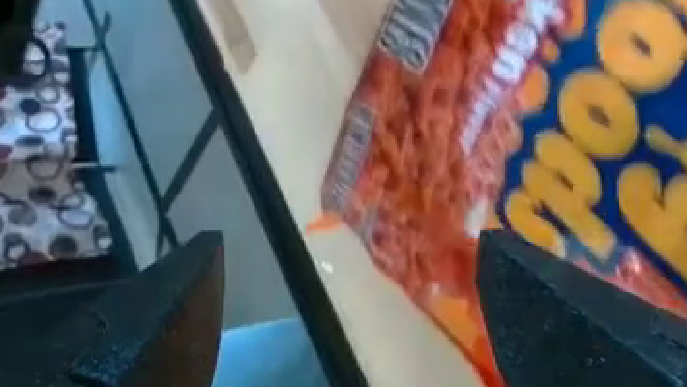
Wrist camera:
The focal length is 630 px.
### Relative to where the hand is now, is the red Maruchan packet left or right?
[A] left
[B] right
[B]

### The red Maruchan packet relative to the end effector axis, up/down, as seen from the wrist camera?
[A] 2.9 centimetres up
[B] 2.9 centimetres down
[A]

